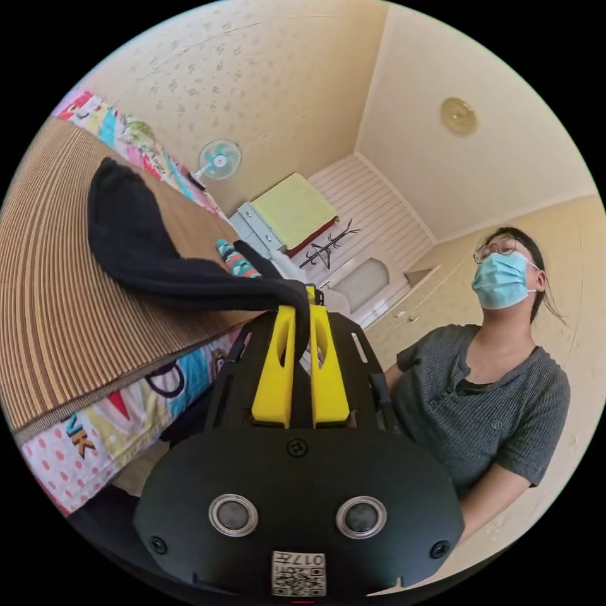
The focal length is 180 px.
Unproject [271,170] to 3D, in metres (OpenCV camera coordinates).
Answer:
(-0.588, -2.356, 2.411)

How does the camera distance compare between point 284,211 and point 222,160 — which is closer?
point 222,160

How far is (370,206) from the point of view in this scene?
10.432 feet

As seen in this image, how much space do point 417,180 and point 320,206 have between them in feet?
6.43

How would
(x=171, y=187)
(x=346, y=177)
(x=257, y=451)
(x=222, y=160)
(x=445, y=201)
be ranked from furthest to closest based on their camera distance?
(x=346, y=177), (x=445, y=201), (x=222, y=160), (x=171, y=187), (x=257, y=451)

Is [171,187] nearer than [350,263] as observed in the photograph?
Yes

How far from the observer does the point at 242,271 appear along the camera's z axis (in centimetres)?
88.6

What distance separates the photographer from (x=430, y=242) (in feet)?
10.65

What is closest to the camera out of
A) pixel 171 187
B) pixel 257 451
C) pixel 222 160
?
pixel 257 451

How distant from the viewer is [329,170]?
3107 mm

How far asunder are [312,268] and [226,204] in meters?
1.93

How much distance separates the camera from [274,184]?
9.192ft

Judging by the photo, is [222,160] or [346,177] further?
[346,177]

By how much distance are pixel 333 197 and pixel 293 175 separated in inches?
36.58

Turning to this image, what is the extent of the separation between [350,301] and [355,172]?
283.9cm

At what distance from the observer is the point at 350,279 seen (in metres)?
3.39

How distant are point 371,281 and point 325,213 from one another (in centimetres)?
159.2

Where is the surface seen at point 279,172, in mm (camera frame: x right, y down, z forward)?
(-473, -2447, 2571)

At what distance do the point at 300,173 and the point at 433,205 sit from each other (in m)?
2.69

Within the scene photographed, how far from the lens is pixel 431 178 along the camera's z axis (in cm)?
208.2

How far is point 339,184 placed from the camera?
10.332 feet

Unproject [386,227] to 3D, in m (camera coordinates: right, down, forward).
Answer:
(1.656, -1.710, 3.234)

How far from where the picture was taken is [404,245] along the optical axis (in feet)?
10.74
